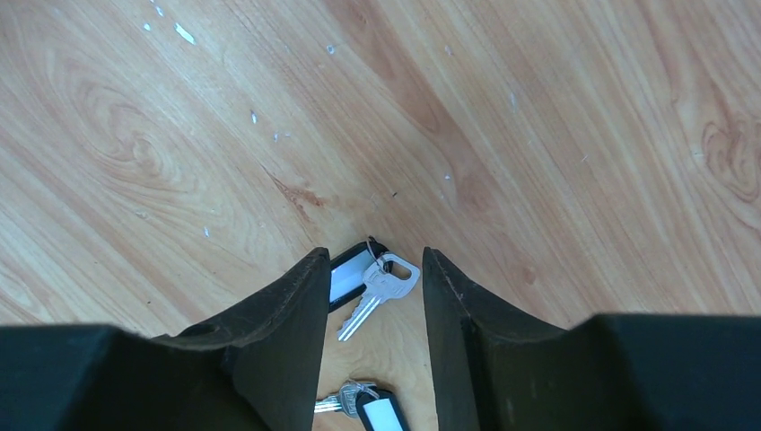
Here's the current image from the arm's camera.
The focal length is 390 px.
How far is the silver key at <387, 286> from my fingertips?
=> 3.3 cm.
